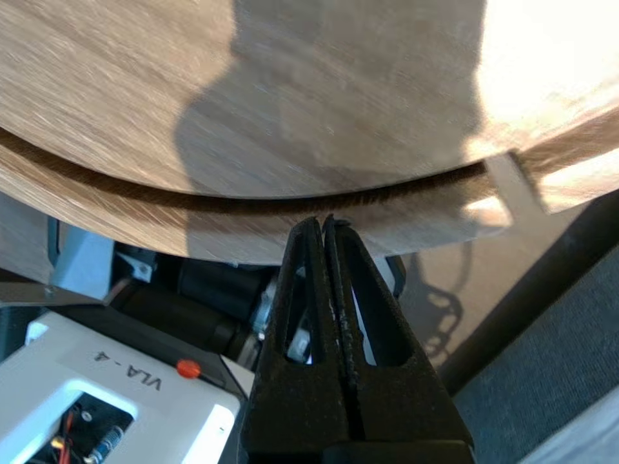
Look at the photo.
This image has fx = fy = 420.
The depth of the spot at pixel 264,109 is 0.121 m.
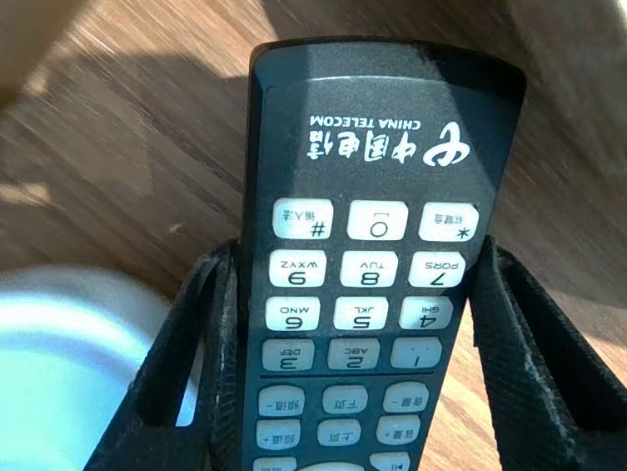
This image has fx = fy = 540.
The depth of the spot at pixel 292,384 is 0.097 m.
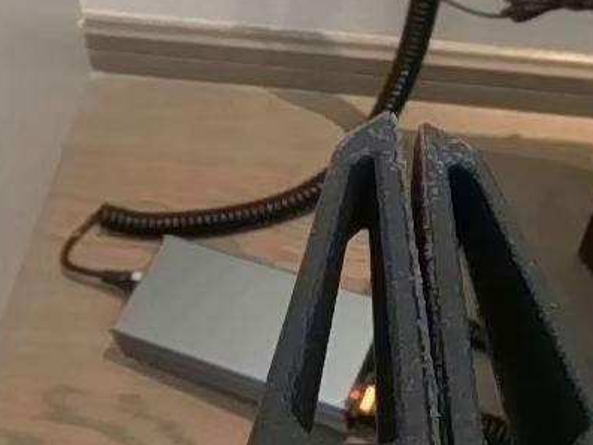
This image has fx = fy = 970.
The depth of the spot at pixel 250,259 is 0.817 m.
